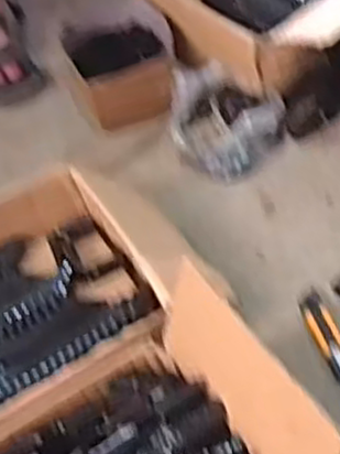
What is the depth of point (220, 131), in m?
1.208
